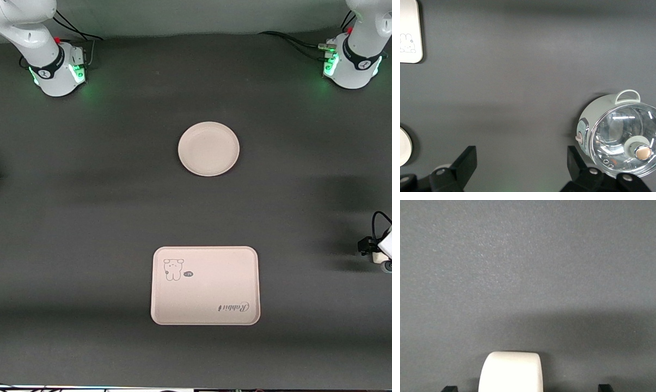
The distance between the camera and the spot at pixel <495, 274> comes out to 0.169 m.
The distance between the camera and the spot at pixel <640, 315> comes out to 0.160 m.
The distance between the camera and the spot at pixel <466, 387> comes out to 0.171 m.
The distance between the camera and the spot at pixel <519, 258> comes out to 0.167 m.
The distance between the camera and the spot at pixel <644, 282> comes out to 0.160 m.
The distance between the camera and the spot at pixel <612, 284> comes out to 0.162 m.
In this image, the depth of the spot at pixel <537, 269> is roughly 0.166 m.
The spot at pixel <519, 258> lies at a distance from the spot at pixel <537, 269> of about 0.014 m.
